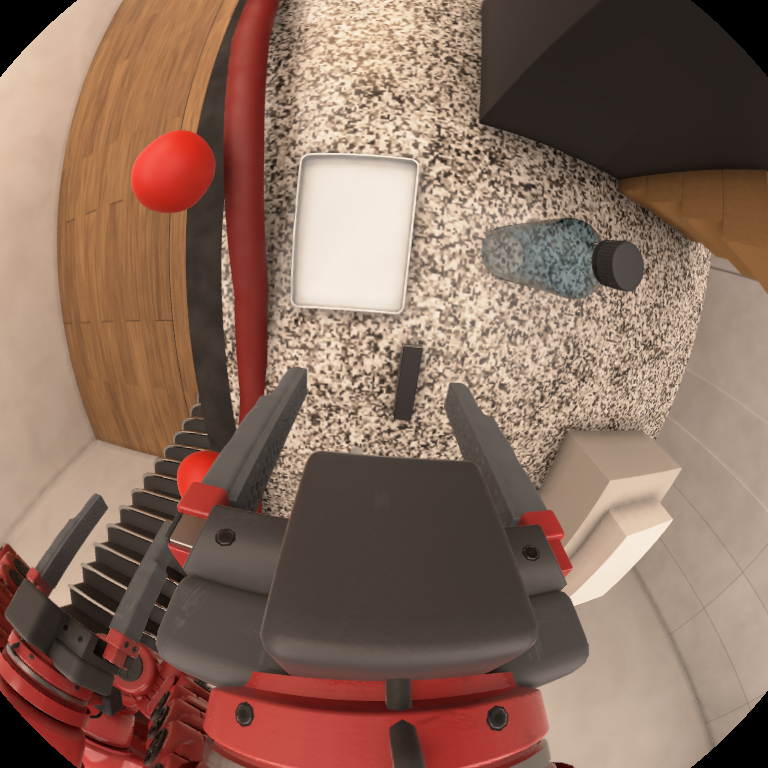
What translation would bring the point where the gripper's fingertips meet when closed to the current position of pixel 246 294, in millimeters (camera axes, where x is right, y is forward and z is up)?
(-145, 119, 99)

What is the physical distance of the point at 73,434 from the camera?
4.688 ft

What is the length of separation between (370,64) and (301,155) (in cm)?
15.2

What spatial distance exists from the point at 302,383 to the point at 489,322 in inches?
10.68

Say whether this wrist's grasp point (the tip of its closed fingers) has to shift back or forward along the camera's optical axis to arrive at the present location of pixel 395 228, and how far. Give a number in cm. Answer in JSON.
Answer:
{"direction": "forward", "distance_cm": 12.7}

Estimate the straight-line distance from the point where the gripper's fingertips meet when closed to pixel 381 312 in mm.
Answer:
177

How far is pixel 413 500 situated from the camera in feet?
0.13

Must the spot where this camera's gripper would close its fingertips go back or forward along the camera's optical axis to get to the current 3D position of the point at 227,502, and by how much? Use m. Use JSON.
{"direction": "back", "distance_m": 0.097}

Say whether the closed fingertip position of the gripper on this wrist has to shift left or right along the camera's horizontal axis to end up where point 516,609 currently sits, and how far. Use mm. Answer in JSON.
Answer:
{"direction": "right", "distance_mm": 19}

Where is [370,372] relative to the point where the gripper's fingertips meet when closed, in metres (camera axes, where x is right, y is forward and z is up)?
(-0.013, 0.202, 0.017)

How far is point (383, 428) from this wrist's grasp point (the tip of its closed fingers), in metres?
0.24

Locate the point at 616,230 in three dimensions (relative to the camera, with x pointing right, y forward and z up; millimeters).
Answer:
(326, 285, 215)

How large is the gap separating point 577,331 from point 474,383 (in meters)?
0.17

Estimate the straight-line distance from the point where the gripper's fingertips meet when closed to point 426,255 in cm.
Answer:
21.2

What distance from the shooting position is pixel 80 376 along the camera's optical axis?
1.46 meters

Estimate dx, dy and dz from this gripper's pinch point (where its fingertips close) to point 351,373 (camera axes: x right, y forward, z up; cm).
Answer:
(-3.7, 20.2, 1.6)

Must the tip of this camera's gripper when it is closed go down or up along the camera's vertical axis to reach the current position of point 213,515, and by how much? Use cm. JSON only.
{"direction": "down", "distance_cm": 2.7}

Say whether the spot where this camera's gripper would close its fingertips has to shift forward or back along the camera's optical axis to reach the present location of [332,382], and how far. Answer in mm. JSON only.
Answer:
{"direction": "forward", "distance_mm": 207}

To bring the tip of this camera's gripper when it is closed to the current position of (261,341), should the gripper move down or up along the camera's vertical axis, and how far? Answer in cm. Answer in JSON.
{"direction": "up", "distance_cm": 5.3}

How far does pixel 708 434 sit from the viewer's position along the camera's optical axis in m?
0.85
